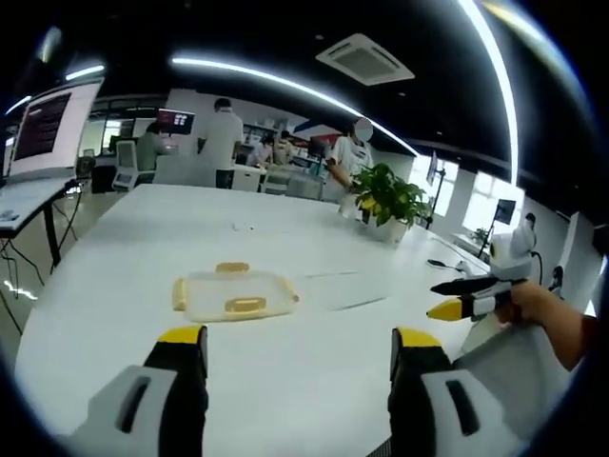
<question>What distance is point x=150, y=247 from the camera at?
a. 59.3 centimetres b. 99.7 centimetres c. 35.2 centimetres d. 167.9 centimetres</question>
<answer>c.</answer>
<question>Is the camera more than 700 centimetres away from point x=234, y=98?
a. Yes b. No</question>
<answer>b.</answer>
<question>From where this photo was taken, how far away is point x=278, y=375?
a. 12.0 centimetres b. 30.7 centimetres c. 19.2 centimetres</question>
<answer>c.</answer>
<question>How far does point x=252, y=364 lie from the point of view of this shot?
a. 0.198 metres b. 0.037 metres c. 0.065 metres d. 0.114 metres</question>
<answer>a.</answer>
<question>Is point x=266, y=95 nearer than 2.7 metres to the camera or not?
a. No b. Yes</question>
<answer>a.</answer>
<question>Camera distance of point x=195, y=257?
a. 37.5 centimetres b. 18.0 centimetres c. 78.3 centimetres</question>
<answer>a.</answer>
